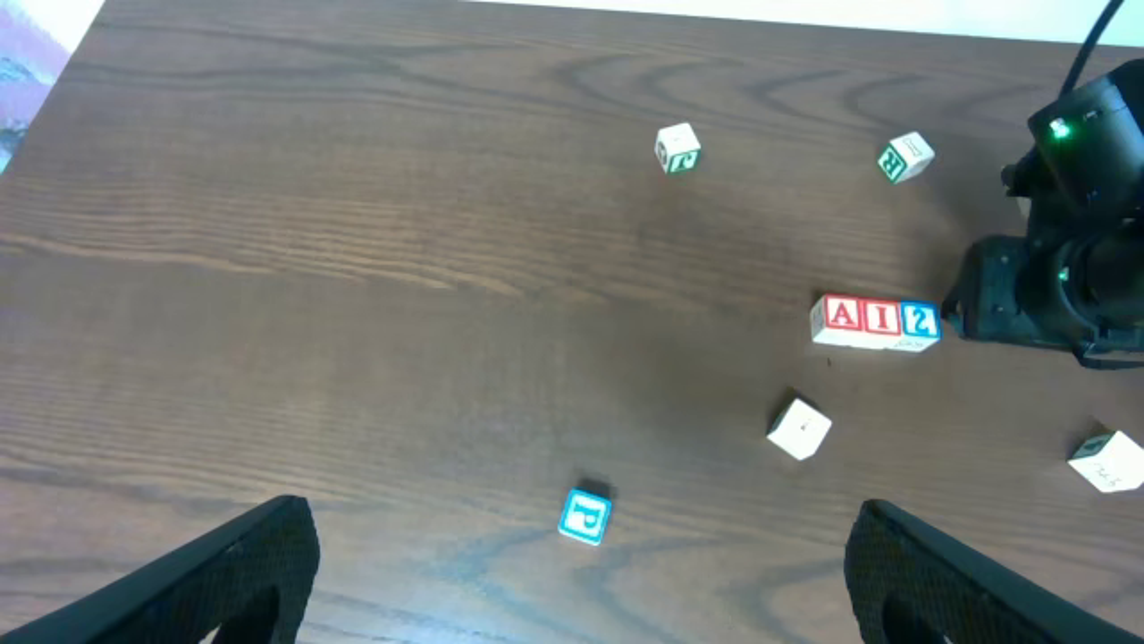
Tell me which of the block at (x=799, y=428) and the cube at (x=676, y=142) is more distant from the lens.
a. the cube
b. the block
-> a
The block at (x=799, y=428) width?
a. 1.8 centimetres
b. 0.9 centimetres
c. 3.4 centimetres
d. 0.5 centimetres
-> c
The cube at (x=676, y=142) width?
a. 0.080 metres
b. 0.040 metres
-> b
